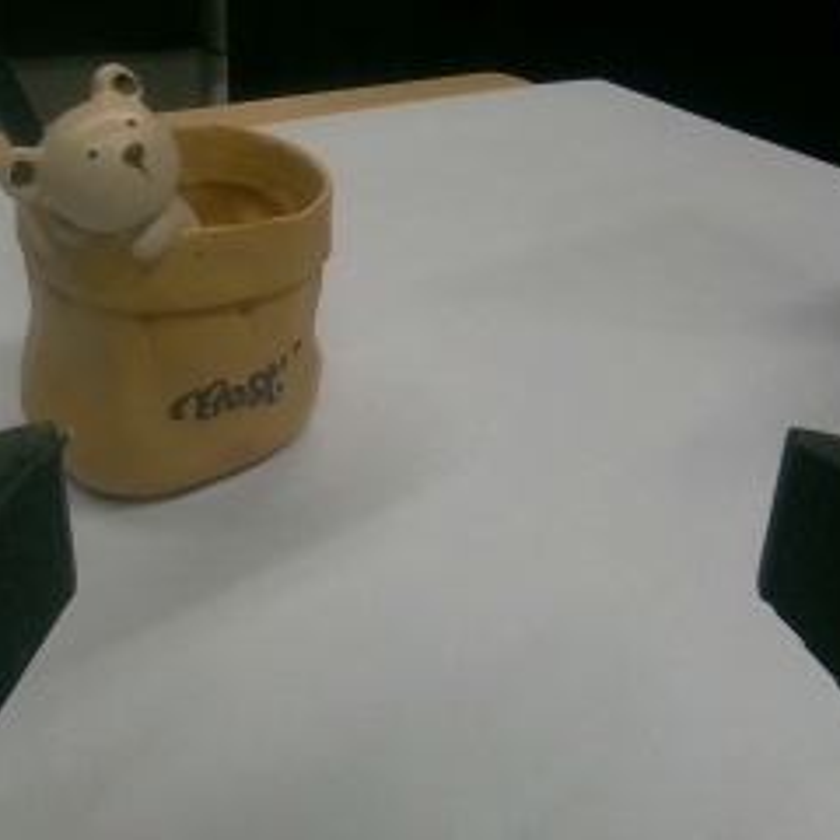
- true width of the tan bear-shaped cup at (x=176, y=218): 72 mm
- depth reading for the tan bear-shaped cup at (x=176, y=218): 162 mm
